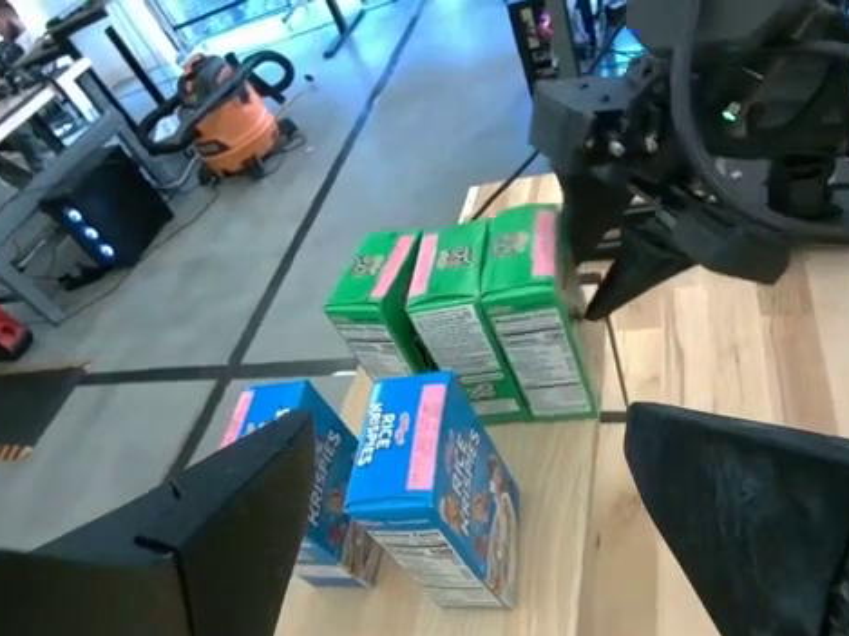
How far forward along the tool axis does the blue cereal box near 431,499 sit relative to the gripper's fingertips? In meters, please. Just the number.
0.110
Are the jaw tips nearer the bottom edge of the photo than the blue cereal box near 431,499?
no
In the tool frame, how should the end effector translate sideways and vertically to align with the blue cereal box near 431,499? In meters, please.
left by 0.004 / down by 0.094
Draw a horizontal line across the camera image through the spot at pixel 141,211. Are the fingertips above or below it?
below
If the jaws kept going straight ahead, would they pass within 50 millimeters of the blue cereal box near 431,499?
no
